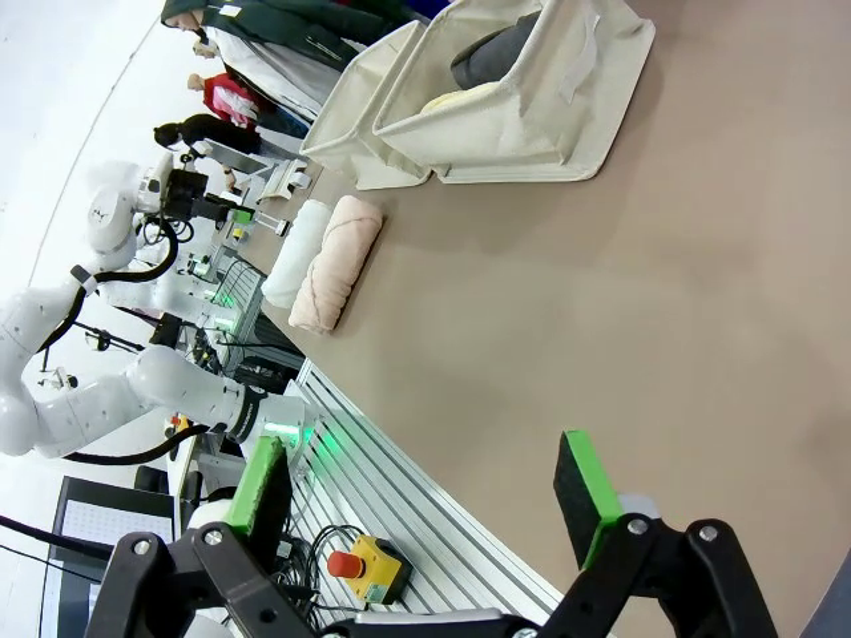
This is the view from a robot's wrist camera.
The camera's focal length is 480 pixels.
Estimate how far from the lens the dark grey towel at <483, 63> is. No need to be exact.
19 inches

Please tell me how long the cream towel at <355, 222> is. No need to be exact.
8 inches

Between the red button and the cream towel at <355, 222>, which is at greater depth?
The cream towel

